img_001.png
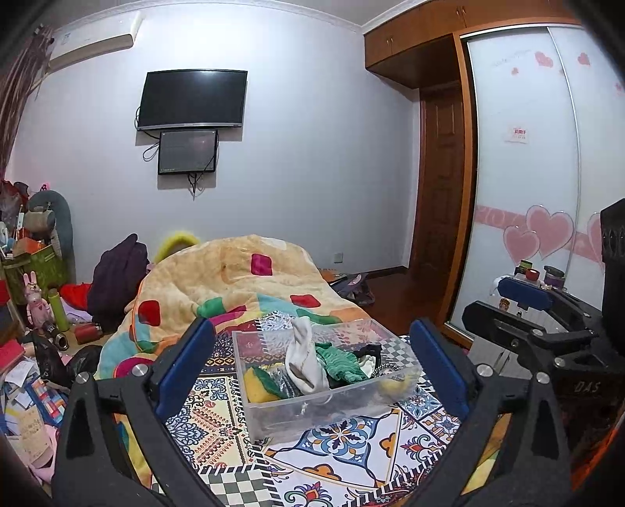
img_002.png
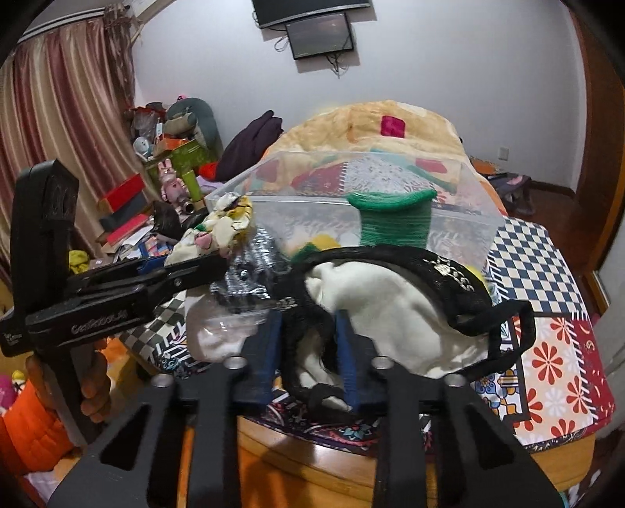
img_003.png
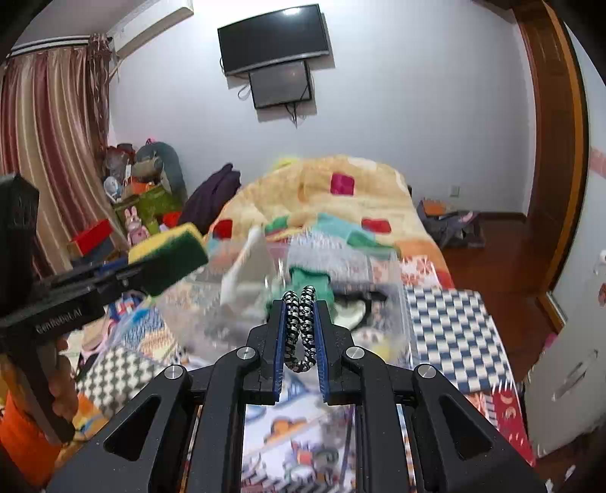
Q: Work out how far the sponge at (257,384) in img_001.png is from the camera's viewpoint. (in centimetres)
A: 23.8
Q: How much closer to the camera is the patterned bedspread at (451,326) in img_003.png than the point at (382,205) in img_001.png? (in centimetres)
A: 190.7
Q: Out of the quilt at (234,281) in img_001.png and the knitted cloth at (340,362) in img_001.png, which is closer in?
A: knitted cloth
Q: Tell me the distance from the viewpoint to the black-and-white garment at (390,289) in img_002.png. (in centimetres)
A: 11.4
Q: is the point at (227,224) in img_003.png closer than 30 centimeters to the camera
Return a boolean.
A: False
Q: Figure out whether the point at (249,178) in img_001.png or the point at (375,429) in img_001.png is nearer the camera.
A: point at (375,429) in img_001.png
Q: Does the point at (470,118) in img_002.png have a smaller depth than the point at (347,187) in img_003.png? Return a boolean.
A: False
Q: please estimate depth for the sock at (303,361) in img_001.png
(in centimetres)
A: 26.4
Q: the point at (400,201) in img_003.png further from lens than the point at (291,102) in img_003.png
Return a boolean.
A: False
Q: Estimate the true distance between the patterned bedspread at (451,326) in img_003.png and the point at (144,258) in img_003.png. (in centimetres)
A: 34.6
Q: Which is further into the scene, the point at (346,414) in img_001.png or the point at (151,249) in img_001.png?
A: point at (151,249) in img_001.png
